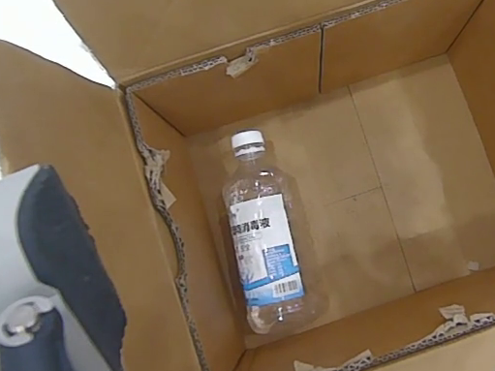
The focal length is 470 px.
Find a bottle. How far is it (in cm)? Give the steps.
Position in the image: (262, 209)
Endpoints: (246, 130), (286, 327)
Size in pixels = sqrt((286 - 246)^2 + (327 - 130)^2) = 201 px
Real size: about 18.0 cm
Depth = focal length * real size / size in pixels = 470 * 18.0 / 201 = 42.1 cm
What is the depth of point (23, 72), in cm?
23.0
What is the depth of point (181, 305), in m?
0.305
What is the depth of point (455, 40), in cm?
45.2
